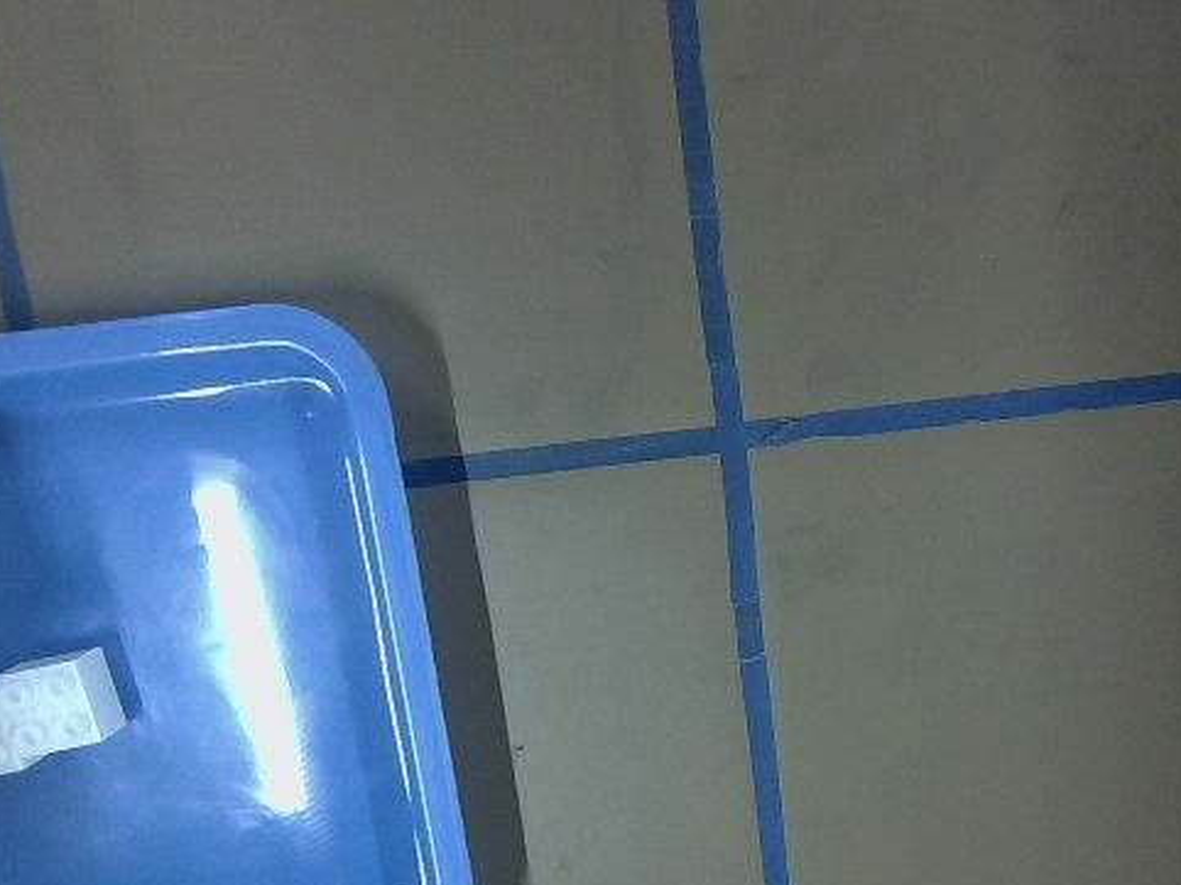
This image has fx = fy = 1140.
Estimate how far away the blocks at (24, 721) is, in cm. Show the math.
True span ≈ 3.4 cm
Opposite edges: (8, 672), (37, 760)
Span in pixels = √((37 - 8)² + (760 - 672)²) = 93 px
Distance from the camera = focal length × true span / span in pixels = 1140 × 3.4 / 93 = 41.7 cm
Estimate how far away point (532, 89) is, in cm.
38.5
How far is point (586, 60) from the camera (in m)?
0.38
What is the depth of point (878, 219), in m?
0.40
